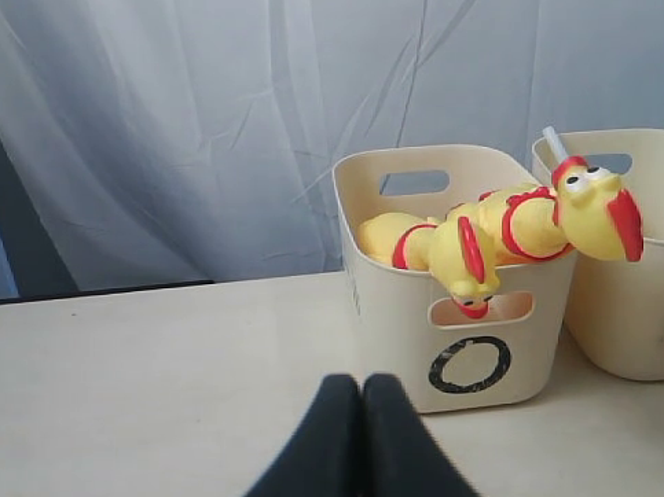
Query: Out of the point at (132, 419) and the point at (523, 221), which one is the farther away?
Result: point at (132, 419)
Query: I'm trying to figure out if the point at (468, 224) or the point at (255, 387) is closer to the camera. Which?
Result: point at (468, 224)
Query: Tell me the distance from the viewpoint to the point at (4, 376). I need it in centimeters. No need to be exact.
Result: 62
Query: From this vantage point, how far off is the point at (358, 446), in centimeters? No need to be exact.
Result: 10
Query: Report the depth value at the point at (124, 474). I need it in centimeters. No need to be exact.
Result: 52
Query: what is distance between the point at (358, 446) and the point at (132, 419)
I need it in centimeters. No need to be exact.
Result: 51
